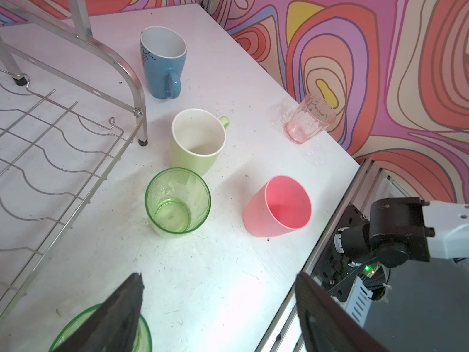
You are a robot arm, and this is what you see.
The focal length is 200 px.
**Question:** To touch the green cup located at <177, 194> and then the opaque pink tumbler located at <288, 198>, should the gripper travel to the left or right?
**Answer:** Right.

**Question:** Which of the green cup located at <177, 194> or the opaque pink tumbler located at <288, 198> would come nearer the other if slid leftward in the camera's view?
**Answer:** The opaque pink tumbler.

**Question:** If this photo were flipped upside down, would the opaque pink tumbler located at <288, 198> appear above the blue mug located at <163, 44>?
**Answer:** Yes.

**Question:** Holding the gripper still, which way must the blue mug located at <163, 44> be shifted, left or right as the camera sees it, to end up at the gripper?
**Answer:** Right.

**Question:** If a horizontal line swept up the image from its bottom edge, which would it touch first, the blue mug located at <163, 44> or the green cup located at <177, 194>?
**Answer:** The green cup.

